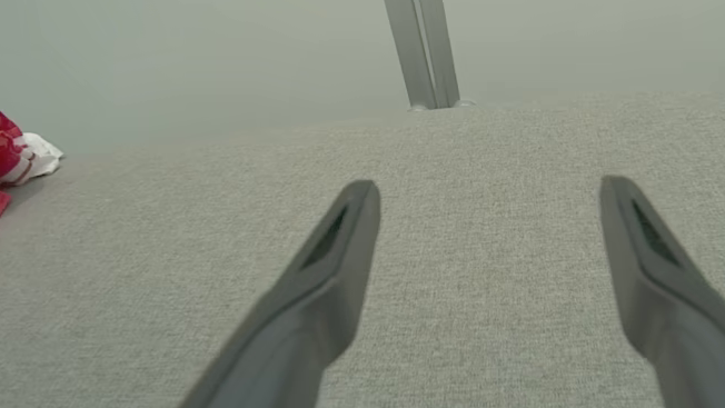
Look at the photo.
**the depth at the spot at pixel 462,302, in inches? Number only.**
10.6

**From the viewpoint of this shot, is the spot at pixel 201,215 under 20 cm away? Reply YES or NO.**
NO.

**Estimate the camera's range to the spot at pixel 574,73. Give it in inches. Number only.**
27.9

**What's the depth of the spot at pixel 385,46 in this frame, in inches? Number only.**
29.8

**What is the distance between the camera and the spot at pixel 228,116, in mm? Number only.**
890

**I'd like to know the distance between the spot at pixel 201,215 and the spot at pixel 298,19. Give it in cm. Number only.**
44.8

